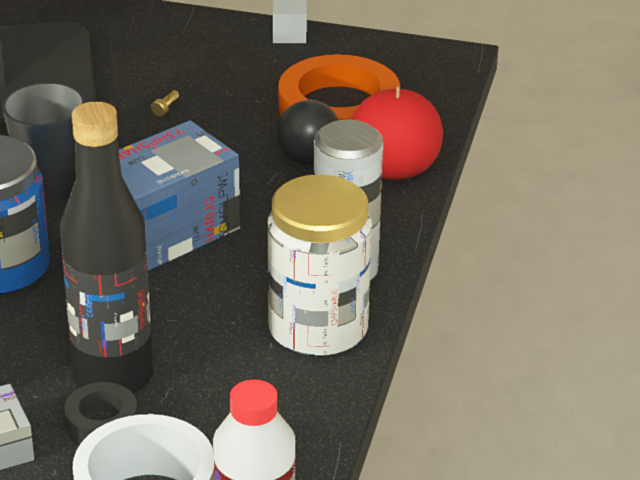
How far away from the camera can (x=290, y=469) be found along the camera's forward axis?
1.172m

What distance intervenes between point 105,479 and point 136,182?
278mm

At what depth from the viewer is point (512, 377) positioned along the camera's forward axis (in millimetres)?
2641

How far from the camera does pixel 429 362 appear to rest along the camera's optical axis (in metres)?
2.666

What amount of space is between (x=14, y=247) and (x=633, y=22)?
2296 millimetres

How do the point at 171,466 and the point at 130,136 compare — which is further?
the point at 130,136

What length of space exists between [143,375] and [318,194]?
7.39 inches

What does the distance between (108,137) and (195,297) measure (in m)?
0.247

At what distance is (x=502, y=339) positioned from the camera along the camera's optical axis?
271.2 centimetres

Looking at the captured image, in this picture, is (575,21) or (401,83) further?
(575,21)

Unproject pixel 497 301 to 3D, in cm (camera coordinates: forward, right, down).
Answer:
(278.6, 27.5, 9.5)

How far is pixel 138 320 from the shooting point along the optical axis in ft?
4.295

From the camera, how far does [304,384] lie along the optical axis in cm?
135.4

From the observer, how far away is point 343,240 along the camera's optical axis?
1320mm

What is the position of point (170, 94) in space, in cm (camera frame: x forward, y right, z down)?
(166.3, -13.8, -13.4)

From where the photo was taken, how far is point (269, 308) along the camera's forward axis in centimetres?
138.4

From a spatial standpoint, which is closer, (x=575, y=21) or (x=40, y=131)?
(x=40, y=131)

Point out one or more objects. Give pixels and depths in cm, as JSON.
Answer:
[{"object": "bolt", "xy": [163, 104], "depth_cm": 164.5}]
